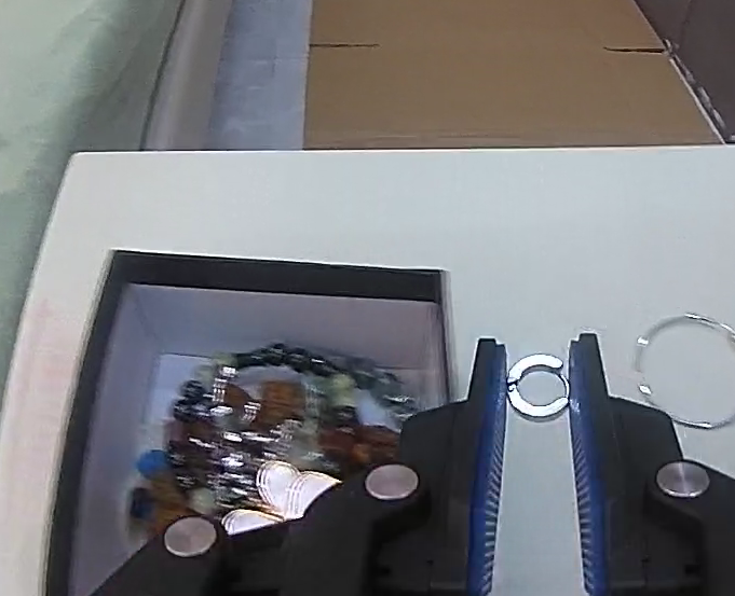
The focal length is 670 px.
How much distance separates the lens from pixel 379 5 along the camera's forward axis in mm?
1194

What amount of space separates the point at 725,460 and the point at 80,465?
21.5 centimetres

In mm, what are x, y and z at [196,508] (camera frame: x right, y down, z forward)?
(-51, 61, 181)

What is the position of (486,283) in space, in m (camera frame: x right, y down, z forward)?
(0.048, -0.006, 0.266)

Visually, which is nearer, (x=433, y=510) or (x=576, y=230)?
(x=433, y=510)

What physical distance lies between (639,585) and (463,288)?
0.20 m

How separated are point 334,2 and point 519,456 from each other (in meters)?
1.16

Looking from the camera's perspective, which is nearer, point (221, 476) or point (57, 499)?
point (57, 499)

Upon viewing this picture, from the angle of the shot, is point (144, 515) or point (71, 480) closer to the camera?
point (71, 480)

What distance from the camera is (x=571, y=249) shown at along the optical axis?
276 millimetres

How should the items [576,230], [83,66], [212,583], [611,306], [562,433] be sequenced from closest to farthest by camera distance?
[212,583] → [562,433] → [611,306] → [576,230] → [83,66]

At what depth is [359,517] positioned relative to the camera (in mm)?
76

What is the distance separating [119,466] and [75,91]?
0.833 feet

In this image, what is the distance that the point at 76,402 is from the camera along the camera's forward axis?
17.1 cm

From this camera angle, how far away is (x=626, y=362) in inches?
9.57

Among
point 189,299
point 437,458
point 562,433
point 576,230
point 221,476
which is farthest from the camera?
point 576,230

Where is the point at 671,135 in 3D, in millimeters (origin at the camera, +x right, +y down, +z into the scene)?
(497, -264, 984)

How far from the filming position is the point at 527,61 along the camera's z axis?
109.2 cm

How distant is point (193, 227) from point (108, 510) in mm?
135

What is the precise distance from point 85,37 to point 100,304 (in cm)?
27.7

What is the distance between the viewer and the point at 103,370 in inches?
7.33

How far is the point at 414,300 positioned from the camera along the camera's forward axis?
20.0 centimetres

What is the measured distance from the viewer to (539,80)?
106.5cm
